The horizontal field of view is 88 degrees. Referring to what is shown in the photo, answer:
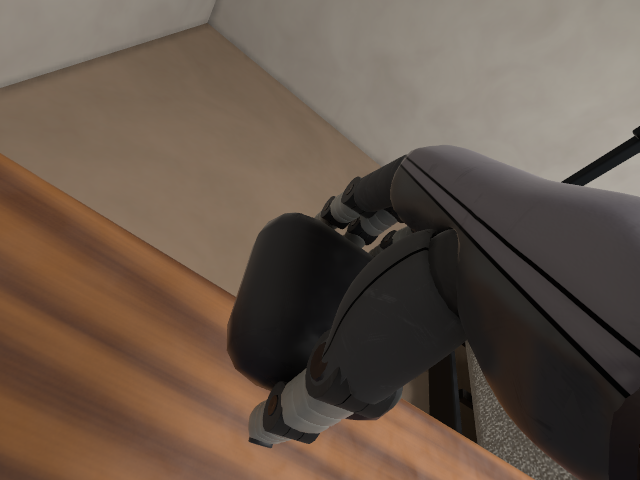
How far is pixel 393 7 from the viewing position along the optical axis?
204.6 centimetres

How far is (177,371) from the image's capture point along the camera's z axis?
0.283 m

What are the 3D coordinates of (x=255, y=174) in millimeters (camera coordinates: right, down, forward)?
(-337, -342, 1741)

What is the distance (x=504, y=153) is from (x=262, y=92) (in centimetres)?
179.4

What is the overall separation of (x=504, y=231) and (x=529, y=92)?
2674 millimetres

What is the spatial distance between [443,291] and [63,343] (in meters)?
0.288

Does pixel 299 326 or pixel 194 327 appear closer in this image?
pixel 299 326

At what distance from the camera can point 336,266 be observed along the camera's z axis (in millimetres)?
154

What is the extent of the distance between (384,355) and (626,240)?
0.052 m

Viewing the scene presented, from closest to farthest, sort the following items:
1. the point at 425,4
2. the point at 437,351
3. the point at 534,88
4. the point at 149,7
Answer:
the point at 437,351, the point at 149,7, the point at 425,4, the point at 534,88

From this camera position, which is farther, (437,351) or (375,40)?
(375,40)

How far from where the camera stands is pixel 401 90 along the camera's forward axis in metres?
2.334

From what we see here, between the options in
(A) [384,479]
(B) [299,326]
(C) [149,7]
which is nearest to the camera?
(B) [299,326]

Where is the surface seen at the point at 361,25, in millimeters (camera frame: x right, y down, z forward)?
(267, -1379, 2142)

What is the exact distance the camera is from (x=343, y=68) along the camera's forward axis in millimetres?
2327

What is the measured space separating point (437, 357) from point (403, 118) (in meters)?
2.611

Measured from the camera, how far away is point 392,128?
99.05 inches

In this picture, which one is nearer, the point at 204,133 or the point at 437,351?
the point at 437,351

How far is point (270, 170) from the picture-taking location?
183.4 cm

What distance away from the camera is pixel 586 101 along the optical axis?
2.134 metres

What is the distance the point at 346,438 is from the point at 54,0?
161.4 centimetres

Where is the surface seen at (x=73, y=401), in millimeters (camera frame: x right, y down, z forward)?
(-173, 113, 234)

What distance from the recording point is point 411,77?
2268 mm
